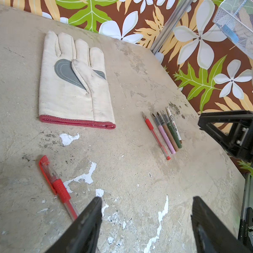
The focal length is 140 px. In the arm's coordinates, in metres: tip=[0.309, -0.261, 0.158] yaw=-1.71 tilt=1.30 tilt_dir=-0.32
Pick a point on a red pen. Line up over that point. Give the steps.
Red pen: pixel (56, 185)
Where the gripper would land: (81, 239)
Gap right in the picture ≈ -0.050 m
Gap up in the picture ≈ 0.049 m
Picture right, in the arm's axes = (cos(yaw), sin(yaw)) = (cos(-1.71), sin(-1.71)) = (-0.139, -0.990)
Picture up, in the arm's axes = (-sin(yaw), cos(yaw)) = (0.990, -0.139)
Move = gap right × picture right + gap up × picture up = -0.050 × (-0.139, -0.990) + 0.049 × (0.990, -0.139) = (0.055, 0.043) m
Goal = tip + move = (0.309, -0.261) + (0.055, 0.043) = (0.364, -0.218) m
Length of the move = √(0.055² + 0.043²) = 0.070 m
Already lined up (within 0.02 m)? 0.070 ≥ 0.02, so no
